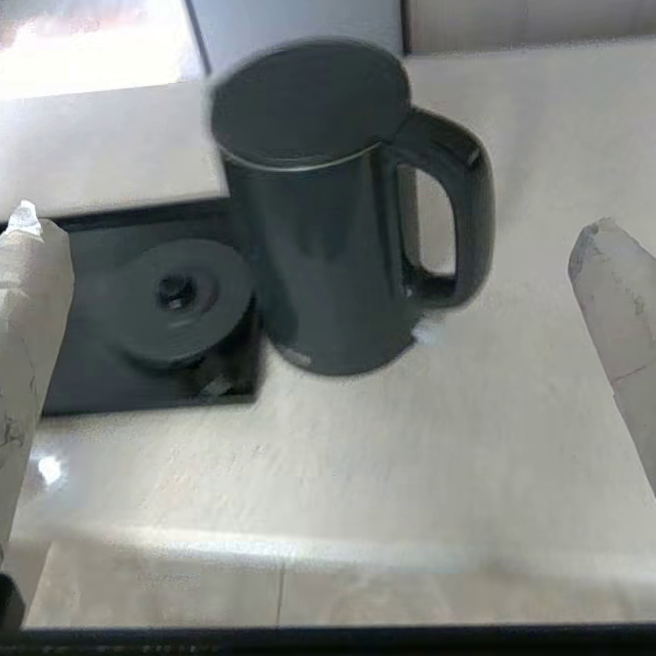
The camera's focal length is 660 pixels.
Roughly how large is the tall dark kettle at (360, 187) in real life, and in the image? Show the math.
Physical span ≈ 22.6 cm
Opposite edges: (323, 40), (402, 350)
Apparent span = √((402 - 323)² + (350 - 40)²) = 320 px
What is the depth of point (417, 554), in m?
0.43
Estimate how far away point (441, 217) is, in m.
0.63
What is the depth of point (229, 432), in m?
0.52
